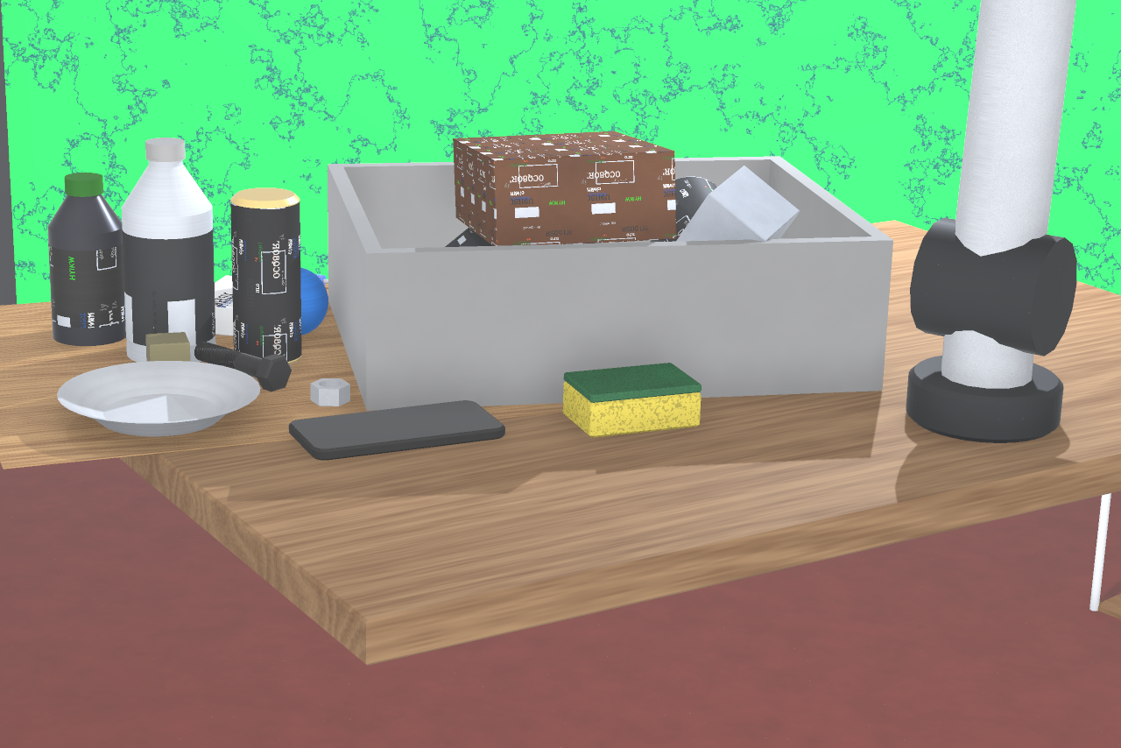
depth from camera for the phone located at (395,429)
156 cm
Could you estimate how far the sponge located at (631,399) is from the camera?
158 cm
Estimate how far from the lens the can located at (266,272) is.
168 cm
